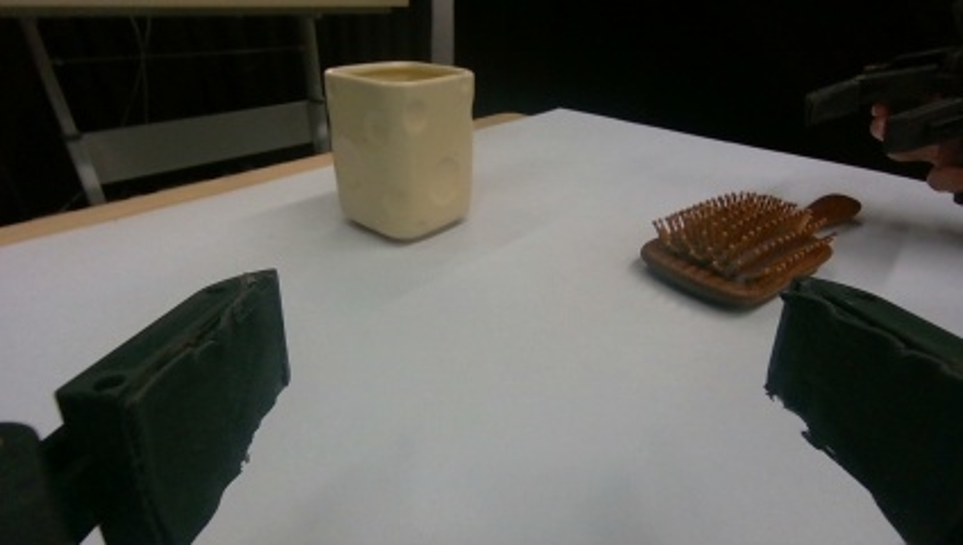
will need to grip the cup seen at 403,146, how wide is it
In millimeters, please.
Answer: 98 millimeters wide.
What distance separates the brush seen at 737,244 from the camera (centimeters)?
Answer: Depth: 30.4 centimeters.
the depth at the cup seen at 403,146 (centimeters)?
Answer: It's about 31.5 centimeters away.
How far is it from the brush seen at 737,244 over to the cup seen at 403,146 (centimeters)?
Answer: approx 21.8 centimeters
